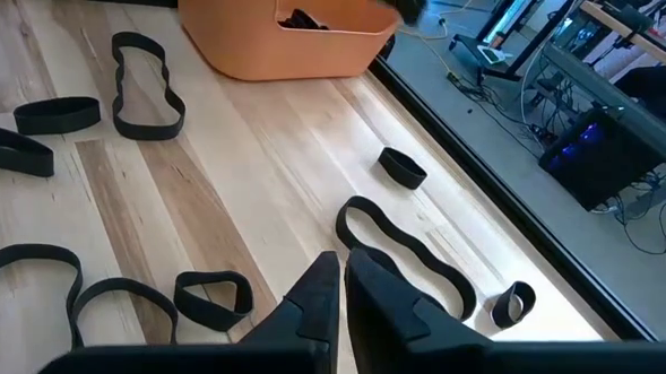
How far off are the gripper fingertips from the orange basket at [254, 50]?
Approximately 33.0 cm.
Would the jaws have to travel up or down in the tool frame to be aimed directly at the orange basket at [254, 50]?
Up.
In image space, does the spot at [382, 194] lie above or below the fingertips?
Above.
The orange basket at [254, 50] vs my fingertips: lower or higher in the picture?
Higher.
